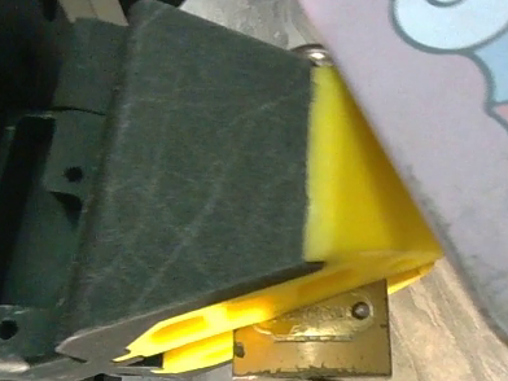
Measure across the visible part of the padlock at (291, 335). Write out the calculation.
Real span ≈ 2.8 cm
Endpoints: (234, 339), (389, 329)
Span in pixels = √((389 - 234)² + (339 - 329)²) = 155 px
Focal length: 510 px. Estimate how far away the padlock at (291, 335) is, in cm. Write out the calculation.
Distance from the camera = focal length × real span / span in pixels = 510 × 2.8 / 155 = 9.2 cm
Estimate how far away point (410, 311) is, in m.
0.141
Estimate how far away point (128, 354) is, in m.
0.085
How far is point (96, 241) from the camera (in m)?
0.072
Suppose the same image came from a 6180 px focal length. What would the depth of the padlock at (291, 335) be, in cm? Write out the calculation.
Distance from the camera = focal length × real span / span in pixels = 6180 × 2.8 / 155 = 111.6 cm
